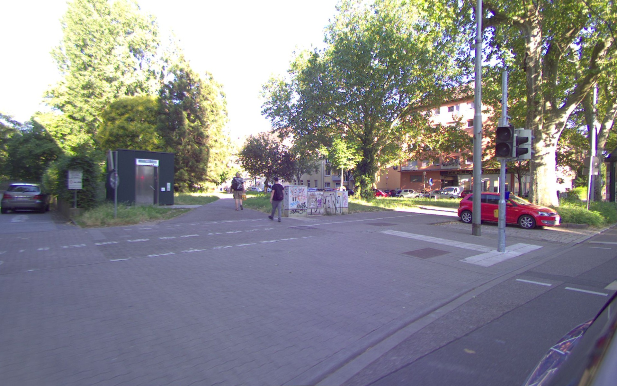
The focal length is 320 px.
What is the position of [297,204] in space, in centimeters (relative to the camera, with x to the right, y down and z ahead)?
(-31, 69, 1520)

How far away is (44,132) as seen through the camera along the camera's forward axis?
6154 centimetres

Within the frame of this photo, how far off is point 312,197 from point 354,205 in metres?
5.09

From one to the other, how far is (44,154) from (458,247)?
7273 centimetres

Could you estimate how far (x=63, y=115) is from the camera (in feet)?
192

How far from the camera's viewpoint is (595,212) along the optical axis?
48.1ft

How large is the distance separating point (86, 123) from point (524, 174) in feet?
203

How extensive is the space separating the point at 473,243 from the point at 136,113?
34695 mm

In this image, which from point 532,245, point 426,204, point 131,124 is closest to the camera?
point 532,245

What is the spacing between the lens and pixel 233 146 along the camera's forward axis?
48.9 m

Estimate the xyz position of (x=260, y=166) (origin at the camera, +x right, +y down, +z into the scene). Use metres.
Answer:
(-6.70, -3.37, 48.23)

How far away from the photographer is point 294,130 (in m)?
40.5

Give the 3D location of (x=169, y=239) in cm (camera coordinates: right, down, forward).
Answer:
(-351, 126, 830)

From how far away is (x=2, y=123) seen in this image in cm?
5979

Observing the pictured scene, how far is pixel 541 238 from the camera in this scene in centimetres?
1017

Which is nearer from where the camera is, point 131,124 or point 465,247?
point 465,247

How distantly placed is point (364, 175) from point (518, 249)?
30.6m

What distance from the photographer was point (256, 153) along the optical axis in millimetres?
43816

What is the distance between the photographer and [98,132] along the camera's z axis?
34455 millimetres

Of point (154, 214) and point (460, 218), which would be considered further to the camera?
point (460, 218)

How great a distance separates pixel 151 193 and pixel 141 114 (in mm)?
20490

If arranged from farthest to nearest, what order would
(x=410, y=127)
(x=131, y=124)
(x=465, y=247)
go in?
(x=410, y=127)
(x=131, y=124)
(x=465, y=247)

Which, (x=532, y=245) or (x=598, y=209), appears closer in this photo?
(x=532, y=245)
